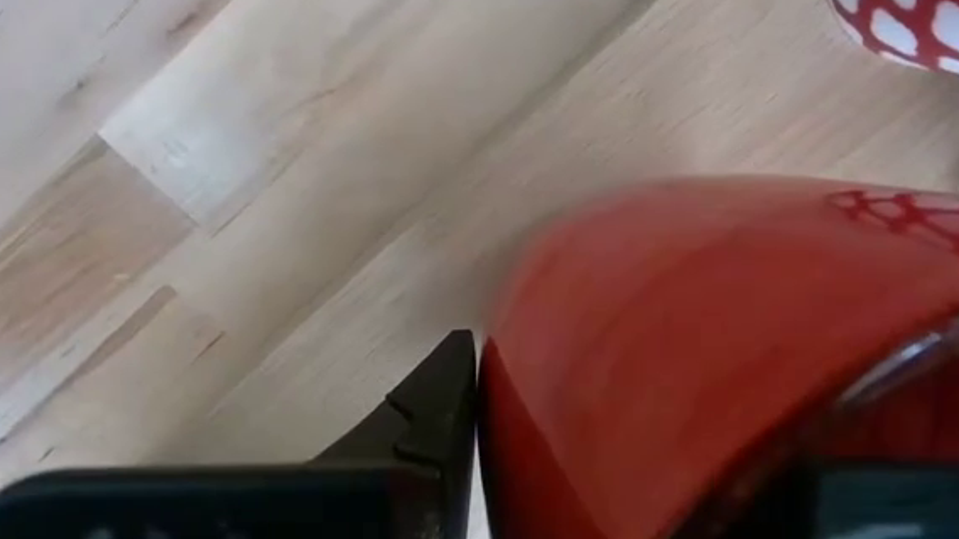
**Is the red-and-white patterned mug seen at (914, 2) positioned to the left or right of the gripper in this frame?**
Right, as far as I can tell.

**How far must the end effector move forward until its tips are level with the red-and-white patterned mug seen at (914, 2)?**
The red-and-white patterned mug seen at (914, 2) is 0.031 metres ahead.

